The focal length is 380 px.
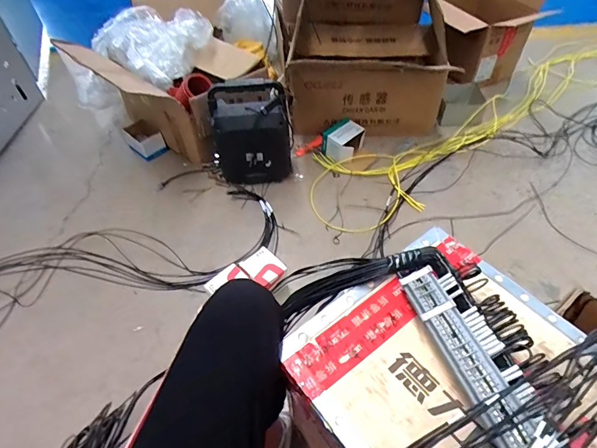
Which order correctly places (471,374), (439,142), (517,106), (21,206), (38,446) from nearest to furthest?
(471,374), (38,446), (21,206), (439,142), (517,106)

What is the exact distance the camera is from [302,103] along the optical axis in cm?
134.0

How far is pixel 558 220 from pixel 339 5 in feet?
3.398

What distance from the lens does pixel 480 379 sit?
1.380 ft

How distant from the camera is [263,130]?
43.85 inches

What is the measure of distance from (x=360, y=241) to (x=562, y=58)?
1.631 meters

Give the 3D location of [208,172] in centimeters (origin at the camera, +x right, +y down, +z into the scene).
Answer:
(-30.6, -17.5, 129.9)

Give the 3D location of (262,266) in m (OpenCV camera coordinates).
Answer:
(-0.092, 0.108, 0.967)

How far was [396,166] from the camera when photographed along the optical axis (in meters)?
1.334

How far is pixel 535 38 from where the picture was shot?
6.840 feet

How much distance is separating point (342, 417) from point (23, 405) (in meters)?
0.781

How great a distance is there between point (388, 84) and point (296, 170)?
43.0cm

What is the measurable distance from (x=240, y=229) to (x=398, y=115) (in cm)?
73.4

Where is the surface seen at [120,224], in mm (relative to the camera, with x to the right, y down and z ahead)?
(-547, 3, 1173)

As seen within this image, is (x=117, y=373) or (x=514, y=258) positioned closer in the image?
(x=117, y=373)

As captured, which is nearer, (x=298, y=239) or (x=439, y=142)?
(x=298, y=239)

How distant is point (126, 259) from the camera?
42.19 inches

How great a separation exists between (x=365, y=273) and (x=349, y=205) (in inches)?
26.50

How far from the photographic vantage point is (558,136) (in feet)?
4.846

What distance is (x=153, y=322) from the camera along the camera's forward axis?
960 millimetres

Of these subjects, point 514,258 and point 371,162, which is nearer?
point 514,258

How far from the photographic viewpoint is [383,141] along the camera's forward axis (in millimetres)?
1396

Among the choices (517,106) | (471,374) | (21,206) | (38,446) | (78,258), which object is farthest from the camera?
(517,106)
